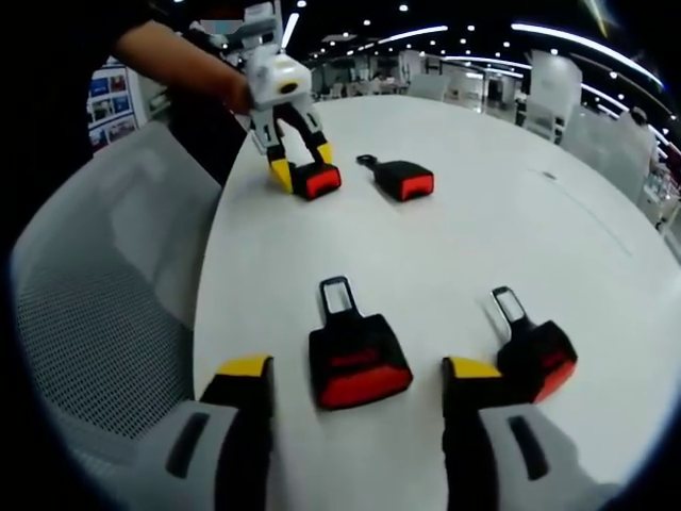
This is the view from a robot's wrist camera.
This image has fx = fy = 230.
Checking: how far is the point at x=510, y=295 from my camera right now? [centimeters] It's about 13.5cm away.
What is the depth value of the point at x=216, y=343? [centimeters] 13.9cm, roughly.
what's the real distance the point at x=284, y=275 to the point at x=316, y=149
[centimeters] Roughly 18.6cm.
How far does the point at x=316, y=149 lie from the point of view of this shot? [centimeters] Depth: 27.4cm.
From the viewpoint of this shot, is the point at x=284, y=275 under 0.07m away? Nope
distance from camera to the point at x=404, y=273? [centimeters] The camera is 17.3cm from the point at x=404, y=273.
